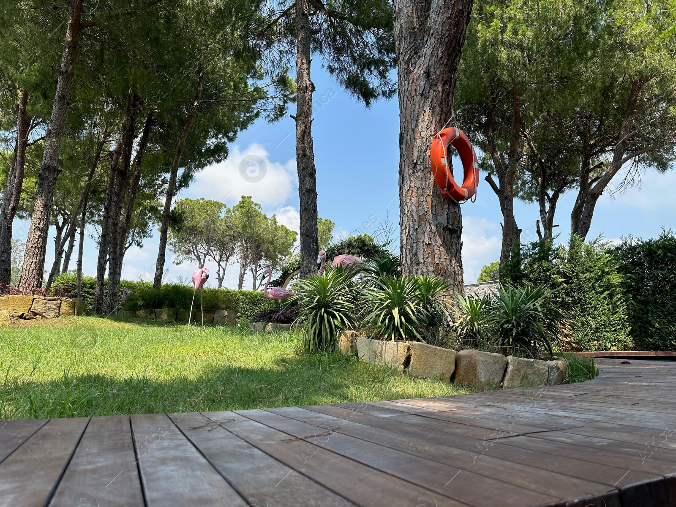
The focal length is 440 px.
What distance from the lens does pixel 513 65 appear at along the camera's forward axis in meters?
9.42

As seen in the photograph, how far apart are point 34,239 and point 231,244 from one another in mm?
19615

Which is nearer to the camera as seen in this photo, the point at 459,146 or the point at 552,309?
the point at 552,309

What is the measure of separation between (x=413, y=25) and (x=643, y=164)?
1160 centimetres

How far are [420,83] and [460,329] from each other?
108 inches

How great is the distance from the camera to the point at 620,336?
21.9 ft

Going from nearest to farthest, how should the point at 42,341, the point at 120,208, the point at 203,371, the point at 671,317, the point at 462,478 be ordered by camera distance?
1. the point at 462,478
2. the point at 203,371
3. the point at 42,341
4. the point at 671,317
5. the point at 120,208

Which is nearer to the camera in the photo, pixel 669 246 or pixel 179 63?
pixel 669 246

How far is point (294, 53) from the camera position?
415 inches

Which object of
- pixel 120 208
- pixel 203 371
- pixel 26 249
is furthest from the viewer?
pixel 120 208

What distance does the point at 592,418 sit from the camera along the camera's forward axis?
192cm

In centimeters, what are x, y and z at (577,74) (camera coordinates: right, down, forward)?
(541, -404, 996)

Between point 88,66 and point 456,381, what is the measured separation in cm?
1137

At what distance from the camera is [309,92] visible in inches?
302

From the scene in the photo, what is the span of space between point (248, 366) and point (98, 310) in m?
10.3

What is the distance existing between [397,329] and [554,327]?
1.48 meters

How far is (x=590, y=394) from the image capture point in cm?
273

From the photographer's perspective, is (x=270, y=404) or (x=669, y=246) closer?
(x=270, y=404)

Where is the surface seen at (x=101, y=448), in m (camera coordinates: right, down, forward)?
(-0.70, 0.58, 1.31)

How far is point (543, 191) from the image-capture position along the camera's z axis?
1380 centimetres

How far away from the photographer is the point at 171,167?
13102mm

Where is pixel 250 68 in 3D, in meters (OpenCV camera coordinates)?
(-2.06, -4.34, 10.34)

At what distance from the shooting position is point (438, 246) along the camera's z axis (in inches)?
179
